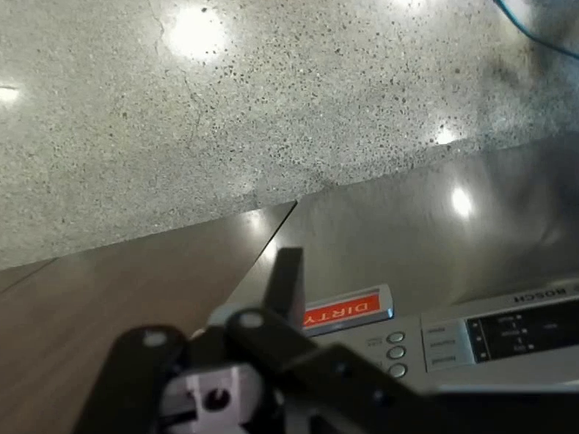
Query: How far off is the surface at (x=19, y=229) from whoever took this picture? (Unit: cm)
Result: 124.2 cm
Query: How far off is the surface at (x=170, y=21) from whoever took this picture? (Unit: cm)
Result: 106.5 cm
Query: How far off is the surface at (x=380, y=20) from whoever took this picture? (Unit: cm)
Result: 98.8 cm
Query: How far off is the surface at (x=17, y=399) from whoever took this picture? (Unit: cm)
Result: 52.7 cm
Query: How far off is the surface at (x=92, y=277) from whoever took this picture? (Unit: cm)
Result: 89.3 cm
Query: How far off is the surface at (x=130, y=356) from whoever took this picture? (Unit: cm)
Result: 10.6 cm
